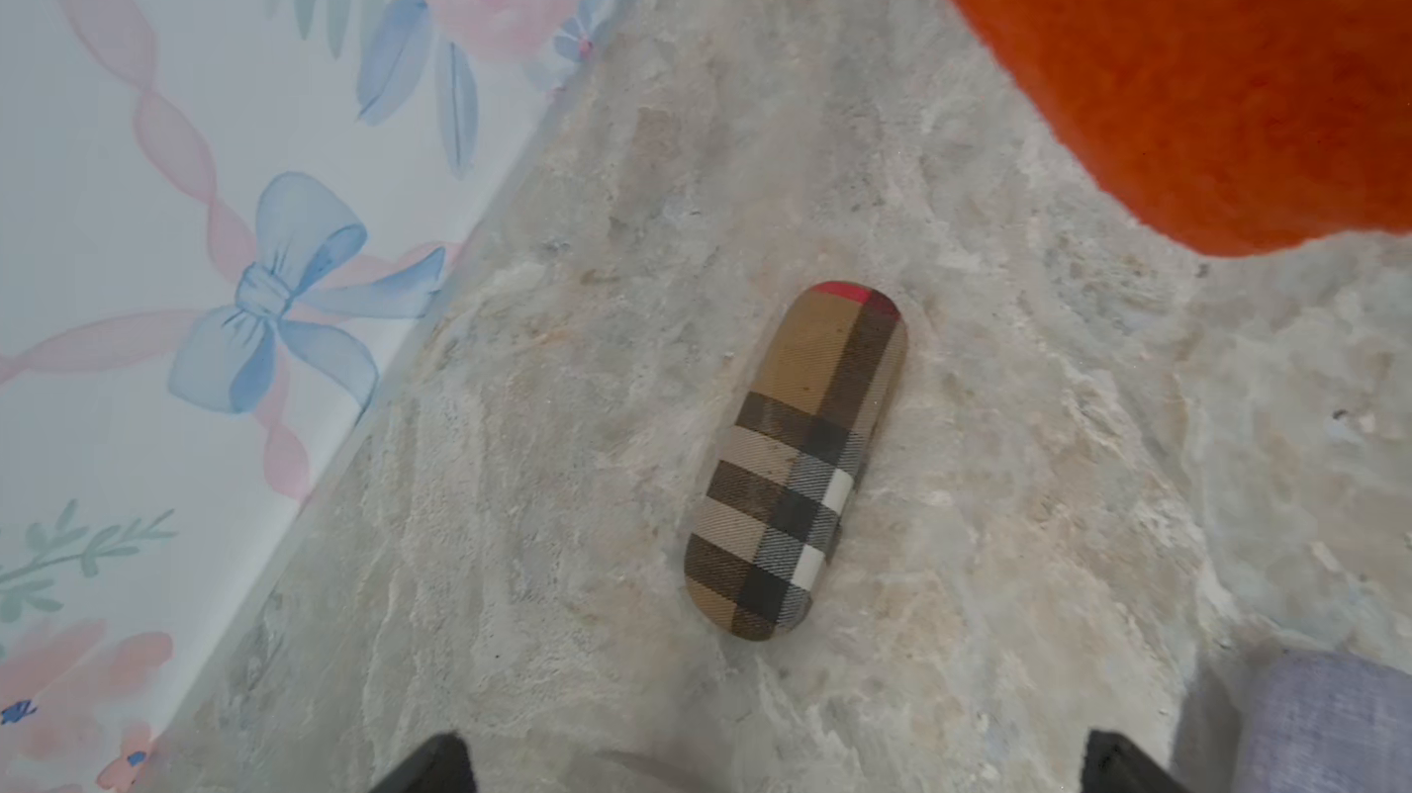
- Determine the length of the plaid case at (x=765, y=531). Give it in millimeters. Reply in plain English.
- In real life, the plaid case at (x=765, y=531) is about 158 mm long.
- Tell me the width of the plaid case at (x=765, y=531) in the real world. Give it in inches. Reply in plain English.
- Side to side, the width of the plaid case at (x=765, y=531) is about 2.4 in.
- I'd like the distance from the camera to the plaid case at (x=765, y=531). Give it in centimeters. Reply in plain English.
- In this image, the depth of the plaid case at (x=765, y=531) is roughly 28.3 cm.
